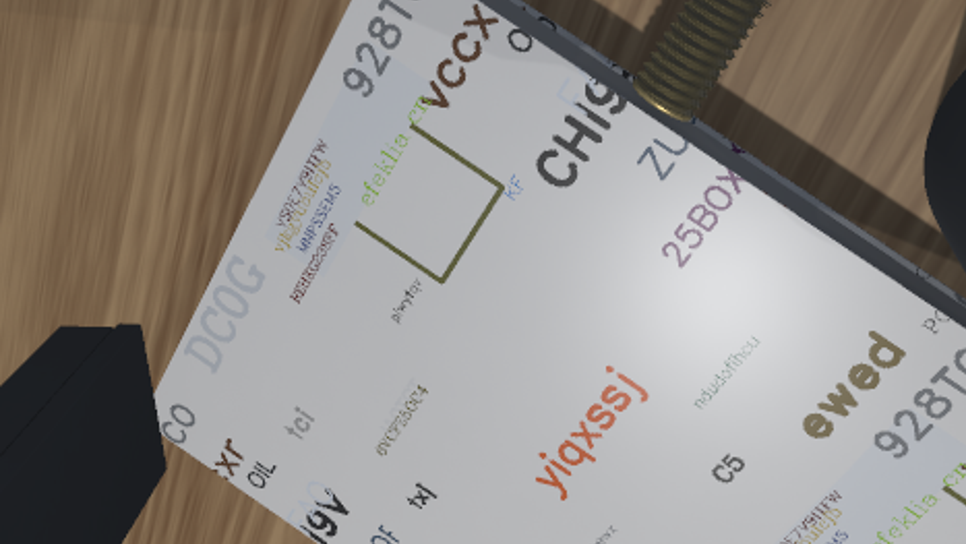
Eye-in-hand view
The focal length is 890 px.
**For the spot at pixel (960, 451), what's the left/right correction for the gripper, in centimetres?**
right 8.6 cm

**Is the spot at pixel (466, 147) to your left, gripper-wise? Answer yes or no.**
yes

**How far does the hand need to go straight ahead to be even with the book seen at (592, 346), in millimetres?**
105 mm

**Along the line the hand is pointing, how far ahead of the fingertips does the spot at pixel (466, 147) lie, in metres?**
0.115 m

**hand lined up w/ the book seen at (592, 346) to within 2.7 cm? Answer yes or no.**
no

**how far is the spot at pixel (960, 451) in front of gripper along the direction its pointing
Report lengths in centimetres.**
8.5 cm

